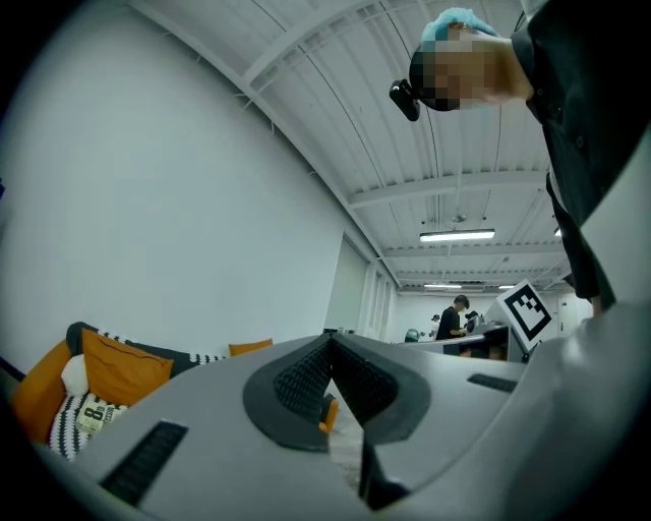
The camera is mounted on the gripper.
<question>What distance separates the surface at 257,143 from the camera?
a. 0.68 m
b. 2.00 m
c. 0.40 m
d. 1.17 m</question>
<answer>d</answer>
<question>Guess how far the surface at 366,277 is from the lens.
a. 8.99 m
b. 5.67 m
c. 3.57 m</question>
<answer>c</answer>
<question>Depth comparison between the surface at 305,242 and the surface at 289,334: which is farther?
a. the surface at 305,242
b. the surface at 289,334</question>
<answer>a</answer>
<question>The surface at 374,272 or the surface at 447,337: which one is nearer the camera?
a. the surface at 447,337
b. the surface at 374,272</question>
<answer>a</answer>
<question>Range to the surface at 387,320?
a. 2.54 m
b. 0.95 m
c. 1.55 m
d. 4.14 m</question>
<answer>d</answer>
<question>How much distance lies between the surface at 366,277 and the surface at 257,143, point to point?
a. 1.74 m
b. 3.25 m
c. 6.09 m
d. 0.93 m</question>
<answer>b</answer>
